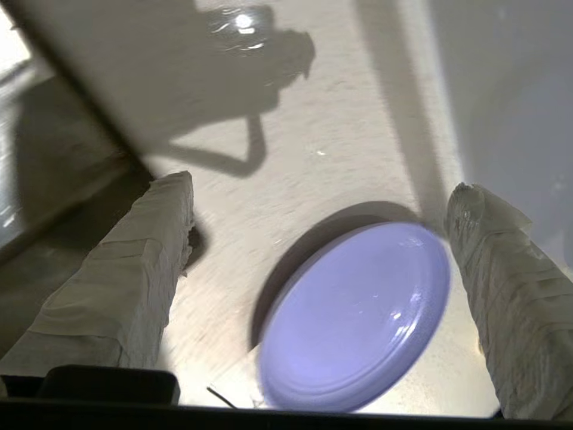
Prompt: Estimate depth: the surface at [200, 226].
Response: It's 26.0 centimetres away.

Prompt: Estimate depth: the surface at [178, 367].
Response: It's 28.8 centimetres away.

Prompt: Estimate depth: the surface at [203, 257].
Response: It's 26.9 centimetres away.

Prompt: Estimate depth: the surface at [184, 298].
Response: It's 27.2 centimetres away.

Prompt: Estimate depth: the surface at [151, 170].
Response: It's 23.8 centimetres away.

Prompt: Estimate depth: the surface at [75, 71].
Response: It's 20.8 centimetres away.

